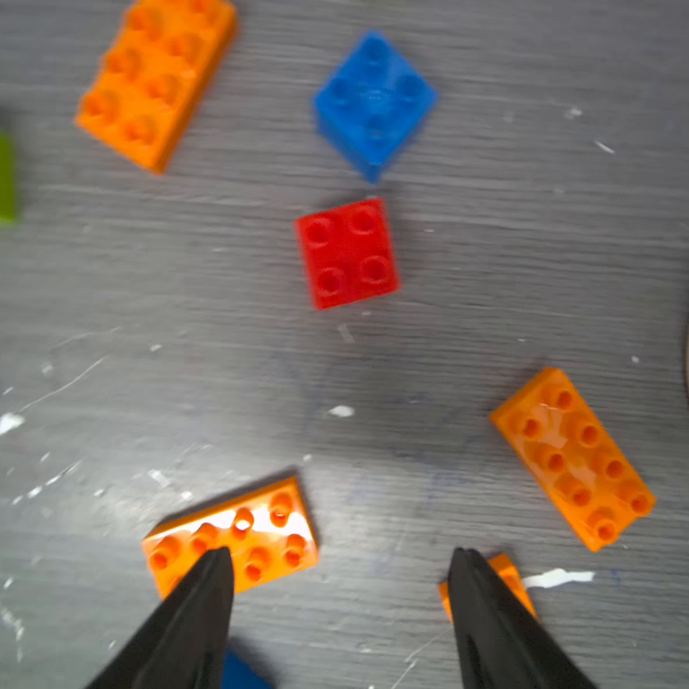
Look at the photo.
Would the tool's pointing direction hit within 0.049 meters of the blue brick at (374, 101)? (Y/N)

N.

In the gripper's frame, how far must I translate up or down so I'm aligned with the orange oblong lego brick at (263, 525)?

Down: 0.035 meters.

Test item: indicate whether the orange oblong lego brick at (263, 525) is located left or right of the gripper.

Left.

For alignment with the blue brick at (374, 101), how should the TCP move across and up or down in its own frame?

Right: 0.005 meters and up: 0.098 meters.

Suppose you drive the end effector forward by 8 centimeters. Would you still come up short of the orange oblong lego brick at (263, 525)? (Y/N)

N.

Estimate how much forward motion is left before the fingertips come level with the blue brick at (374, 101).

0.087 meters.

